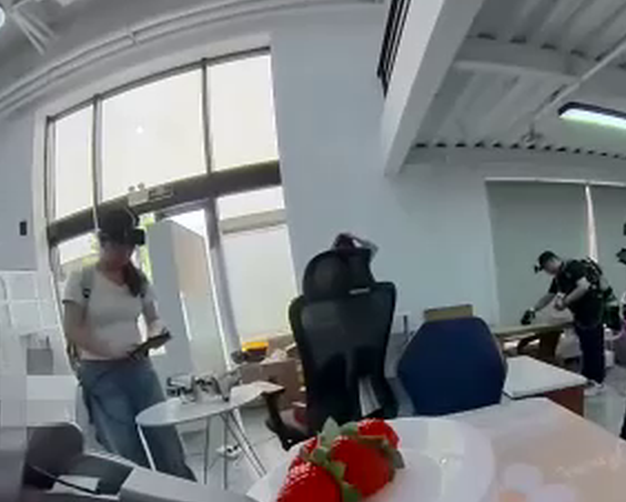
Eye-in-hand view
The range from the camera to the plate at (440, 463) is 5.6 in.
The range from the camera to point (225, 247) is 171.7 in.
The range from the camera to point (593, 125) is 120.5 in.
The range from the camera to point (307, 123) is 163.5 in.
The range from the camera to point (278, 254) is 168.8 in.
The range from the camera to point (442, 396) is 43.4 in.
